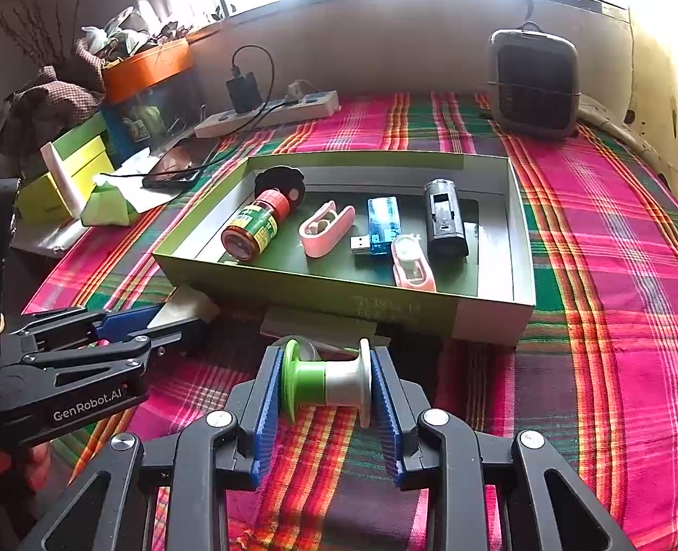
[request] Tell me if point (254, 253) is farther away than point (384, 63). (yes/no)
[reply] No.
[request] Distance of point (347, 249) from the lens, in cm? Leave out the unit.
[reply] 22.6
[request] depth of point (390, 393)
I need it in cm. Leave out the unit.
[reply] 9.0
[request] Which one is more distant from the lens: point (238, 407) or point (471, 239)?
[reply] point (471, 239)
[request] What distance separates point (384, 63) from point (347, 249), in cm? Leave out the unit.
[reply] 46.0
[request] point (74, 301) further than 40 centimeters from cam
(yes/no)
[reply] No.
[request] How far from point (471, 239) is point (74, 301), in cm? Leave out the unit.
[reply] 36.7
